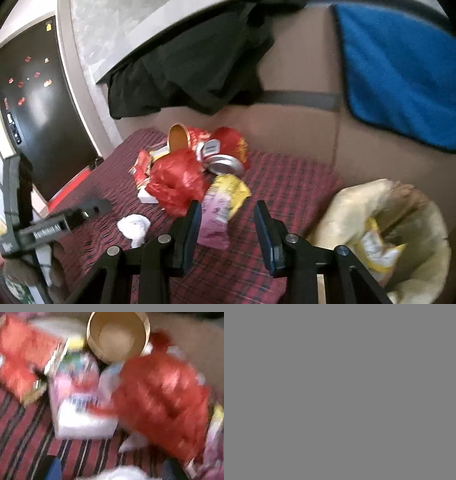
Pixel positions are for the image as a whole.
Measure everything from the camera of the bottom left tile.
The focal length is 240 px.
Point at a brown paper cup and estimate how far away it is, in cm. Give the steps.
Position in the image: (118, 330)
Edges: (86, 335), (149, 322)
Size in the image = sqrt((149 - 86)**2 + (335 - 322)**2) = 64 px
True size ~ 7.2 cm
Depth = focal length * true size / size in the image = 240 * 7.2 / 64 = 27.0 cm
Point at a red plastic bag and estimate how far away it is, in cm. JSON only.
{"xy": [164, 400], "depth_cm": 18.4}
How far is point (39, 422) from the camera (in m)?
0.204
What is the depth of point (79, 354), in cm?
25.8
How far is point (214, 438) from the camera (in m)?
0.215
